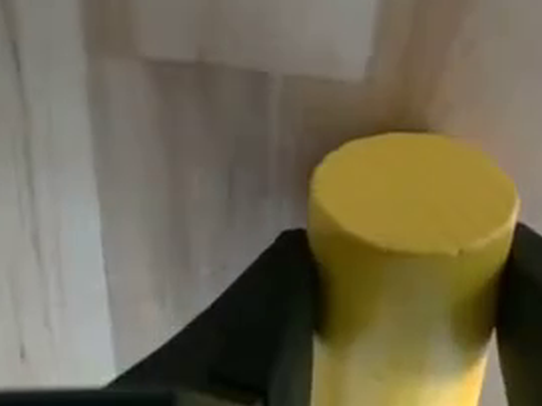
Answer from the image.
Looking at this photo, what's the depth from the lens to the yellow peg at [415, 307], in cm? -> Its depth is about 8.4 centimeters.
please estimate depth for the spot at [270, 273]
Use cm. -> Maybe 8.8 centimeters.
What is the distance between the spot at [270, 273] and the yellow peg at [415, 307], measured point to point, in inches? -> Close to 0.8 inches.
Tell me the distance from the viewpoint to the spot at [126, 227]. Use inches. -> Roughly 4.8 inches from the viewpoint.
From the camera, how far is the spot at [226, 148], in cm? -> 10.9 centimeters from the camera.
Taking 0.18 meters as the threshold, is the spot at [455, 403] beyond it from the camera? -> no
